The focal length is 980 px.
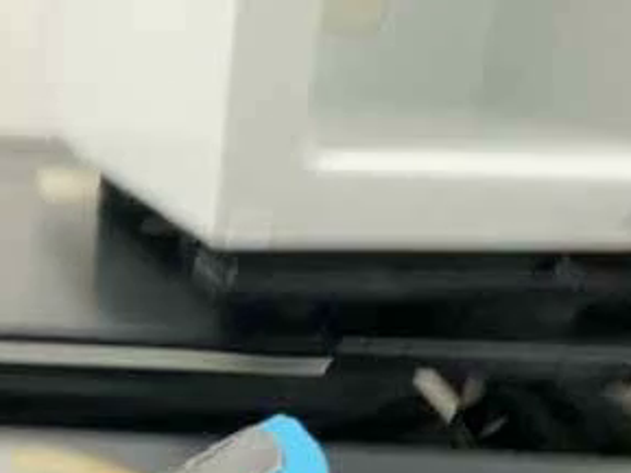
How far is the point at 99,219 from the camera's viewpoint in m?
0.581

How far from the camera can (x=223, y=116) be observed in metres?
0.362

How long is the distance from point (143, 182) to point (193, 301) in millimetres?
60

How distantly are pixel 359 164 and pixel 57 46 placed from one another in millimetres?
284

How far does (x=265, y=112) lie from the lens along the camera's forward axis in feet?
1.200

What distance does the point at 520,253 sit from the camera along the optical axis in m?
0.444

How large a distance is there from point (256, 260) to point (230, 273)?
0.012 meters

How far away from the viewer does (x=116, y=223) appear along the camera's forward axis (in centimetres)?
57.4

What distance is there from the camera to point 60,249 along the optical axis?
49.8 cm

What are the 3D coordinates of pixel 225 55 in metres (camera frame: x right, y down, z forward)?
(-0.032, -0.065, 0.360)

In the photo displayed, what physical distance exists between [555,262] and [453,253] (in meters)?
0.054

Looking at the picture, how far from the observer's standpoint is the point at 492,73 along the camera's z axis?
0.697 metres

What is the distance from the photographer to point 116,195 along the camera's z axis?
0.597 meters

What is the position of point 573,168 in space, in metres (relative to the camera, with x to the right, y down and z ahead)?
(0.105, -0.027, 0.434)

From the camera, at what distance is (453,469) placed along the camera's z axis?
12.28 inches

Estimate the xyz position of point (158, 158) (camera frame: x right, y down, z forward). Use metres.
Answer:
(-0.068, -0.035, 0.427)

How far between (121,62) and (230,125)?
0.454 ft

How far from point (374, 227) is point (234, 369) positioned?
0.261 feet
